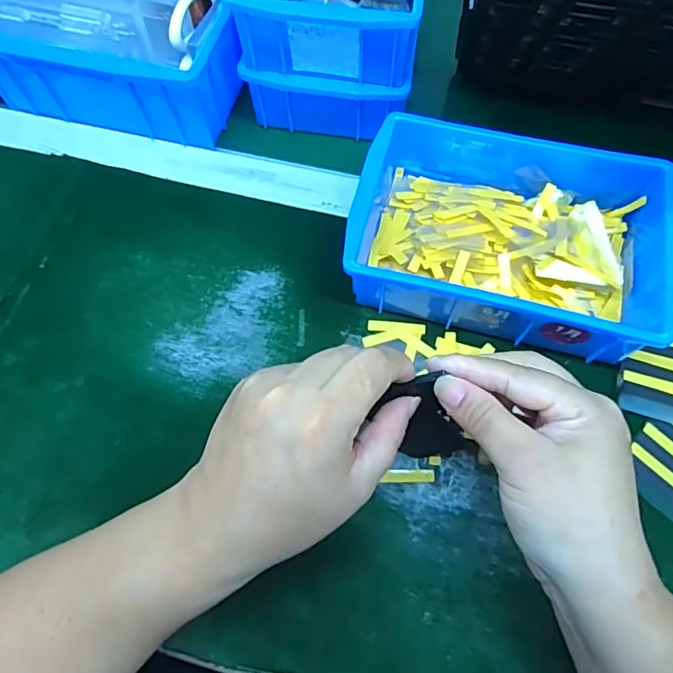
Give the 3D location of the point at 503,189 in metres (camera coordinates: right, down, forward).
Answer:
(0.128, -0.113, 0.396)

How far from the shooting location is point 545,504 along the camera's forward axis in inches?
8.67

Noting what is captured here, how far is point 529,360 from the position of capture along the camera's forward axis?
27.2cm

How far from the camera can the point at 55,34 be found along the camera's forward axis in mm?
387

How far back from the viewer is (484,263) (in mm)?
361

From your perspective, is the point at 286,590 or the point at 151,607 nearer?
the point at 151,607

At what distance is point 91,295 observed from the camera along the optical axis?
1.248ft

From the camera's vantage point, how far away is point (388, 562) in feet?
1.029

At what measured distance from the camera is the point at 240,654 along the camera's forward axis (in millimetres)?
301

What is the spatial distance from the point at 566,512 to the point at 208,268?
0.283 m

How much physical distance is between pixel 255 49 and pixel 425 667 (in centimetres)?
40.6

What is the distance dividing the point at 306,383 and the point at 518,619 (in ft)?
0.633

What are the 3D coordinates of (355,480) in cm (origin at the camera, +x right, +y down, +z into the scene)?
(0.8, 6.2, 23.6)

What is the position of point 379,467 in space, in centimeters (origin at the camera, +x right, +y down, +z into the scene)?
(1.9, 5.8, 24.4)

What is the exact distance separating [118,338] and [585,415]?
0.294 meters

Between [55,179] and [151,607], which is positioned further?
[55,179]

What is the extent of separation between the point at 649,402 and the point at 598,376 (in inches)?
1.35

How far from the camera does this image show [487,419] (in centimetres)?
24.1

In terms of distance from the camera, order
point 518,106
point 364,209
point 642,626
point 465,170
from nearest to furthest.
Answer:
point 642,626 → point 364,209 → point 465,170 → point 518,106

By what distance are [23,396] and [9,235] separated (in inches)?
5.29

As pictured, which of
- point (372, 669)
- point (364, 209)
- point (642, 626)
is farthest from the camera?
point (364, 209)

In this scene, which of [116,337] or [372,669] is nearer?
[372,669]

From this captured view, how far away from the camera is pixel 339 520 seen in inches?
9.34
